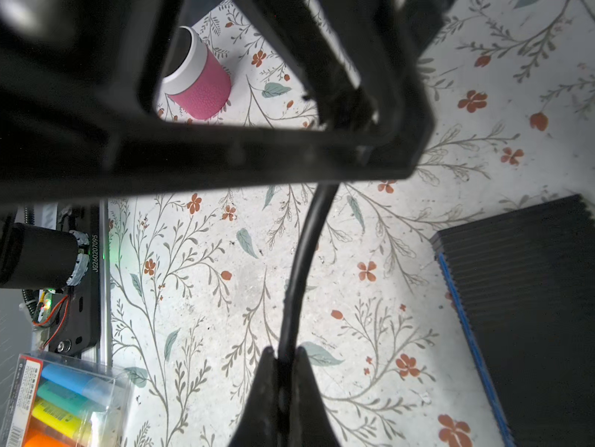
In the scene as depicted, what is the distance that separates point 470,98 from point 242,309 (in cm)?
22.9

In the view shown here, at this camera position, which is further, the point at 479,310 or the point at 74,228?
the point at 74,228

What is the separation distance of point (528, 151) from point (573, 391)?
124 millimetres

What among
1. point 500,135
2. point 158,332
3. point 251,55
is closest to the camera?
point 500,135

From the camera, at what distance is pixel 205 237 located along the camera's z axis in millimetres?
240

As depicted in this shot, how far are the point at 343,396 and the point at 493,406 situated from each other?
81mm

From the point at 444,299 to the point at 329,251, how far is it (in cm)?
7.9

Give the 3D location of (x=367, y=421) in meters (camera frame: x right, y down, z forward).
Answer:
(0.043, 0.116, 0.162)

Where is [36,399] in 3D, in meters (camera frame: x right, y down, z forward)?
(-0.256, 0.161, 0.236)

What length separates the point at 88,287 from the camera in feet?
0.887

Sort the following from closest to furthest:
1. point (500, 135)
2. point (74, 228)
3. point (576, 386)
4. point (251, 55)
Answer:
point (576, 386)
point (500, 135)
point (251, 55)
point (74, 228)

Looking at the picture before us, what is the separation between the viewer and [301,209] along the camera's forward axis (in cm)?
21.1

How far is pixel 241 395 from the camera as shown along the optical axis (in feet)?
0.631

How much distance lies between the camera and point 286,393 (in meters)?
0.073

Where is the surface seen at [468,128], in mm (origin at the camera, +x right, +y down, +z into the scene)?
(120, -62, 181)

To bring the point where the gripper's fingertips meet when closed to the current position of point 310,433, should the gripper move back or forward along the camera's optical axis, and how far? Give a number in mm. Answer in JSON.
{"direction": "back", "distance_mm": 36}

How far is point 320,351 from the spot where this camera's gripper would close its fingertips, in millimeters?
95

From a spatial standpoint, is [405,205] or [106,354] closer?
[405,205]

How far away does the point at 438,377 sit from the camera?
15.5 centimetres

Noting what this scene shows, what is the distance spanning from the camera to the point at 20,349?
11.70 inches

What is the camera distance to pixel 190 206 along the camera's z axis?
10.07 inches

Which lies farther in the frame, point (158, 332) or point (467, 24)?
point (158, 332)

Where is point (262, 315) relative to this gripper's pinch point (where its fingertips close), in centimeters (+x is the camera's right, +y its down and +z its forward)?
(-2.3, 2.0, 10.6)

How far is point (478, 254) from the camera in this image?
13.9 cm

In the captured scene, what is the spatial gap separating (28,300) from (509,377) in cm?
49.1

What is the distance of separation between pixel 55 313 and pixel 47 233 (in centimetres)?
8.8

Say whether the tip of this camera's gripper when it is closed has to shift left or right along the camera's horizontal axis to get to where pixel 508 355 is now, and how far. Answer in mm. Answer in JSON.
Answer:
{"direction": "right", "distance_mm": 106}
